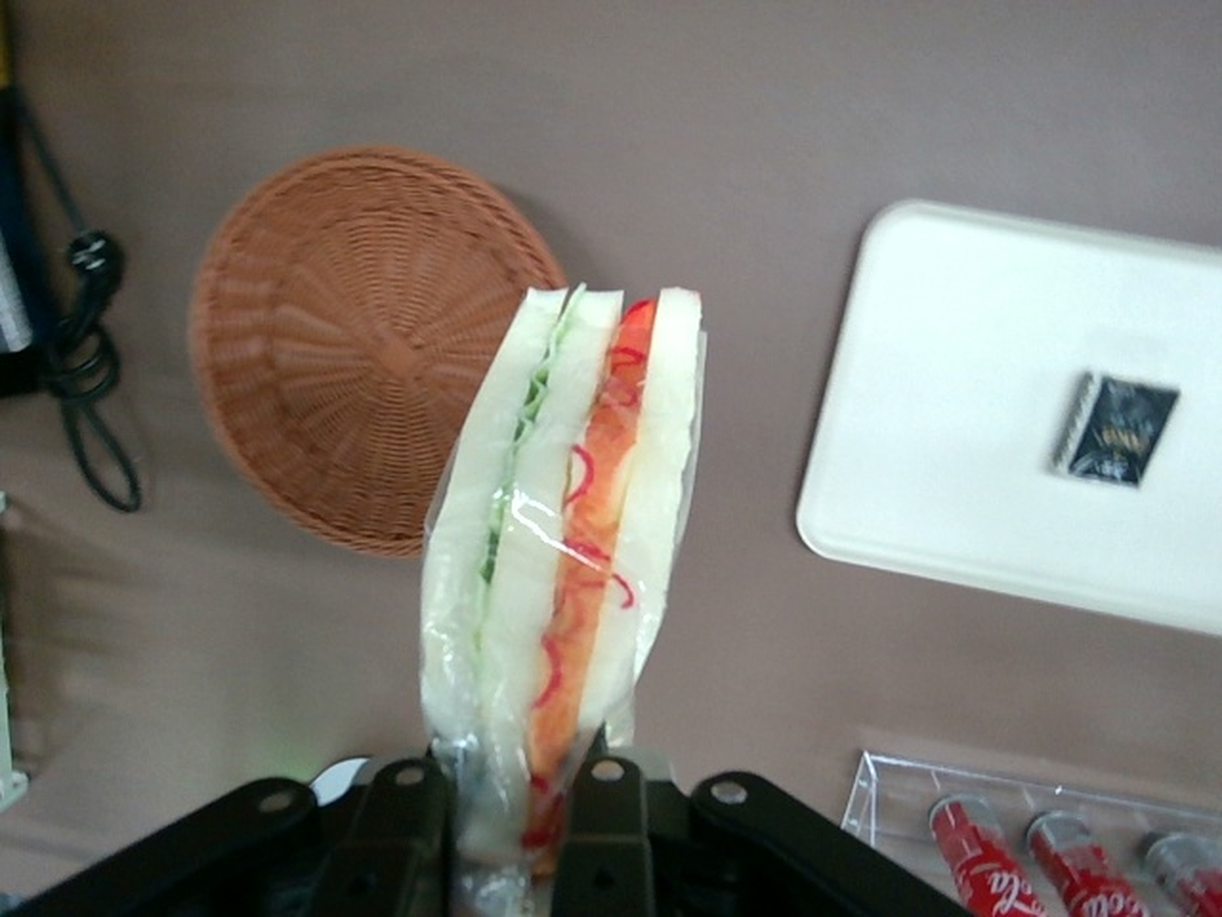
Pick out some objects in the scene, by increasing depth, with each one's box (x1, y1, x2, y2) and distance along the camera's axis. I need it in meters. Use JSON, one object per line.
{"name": "white tray", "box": [796, 201, 1222, 634], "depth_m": 0.535}
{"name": "red soda can", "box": [930, 795, 1046, 917], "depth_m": 0.549}
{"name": "brown wicker basket", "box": [191, 147, 565, 556], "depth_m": 0.570}
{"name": "red soda can", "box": [1027, 812, 1149, 917], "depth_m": 0.599}
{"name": "black coiled cord", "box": [19, 99, 143, 512], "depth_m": 0.600}
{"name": "white tray", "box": [842, 751, 1222, 917], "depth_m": 0.643}

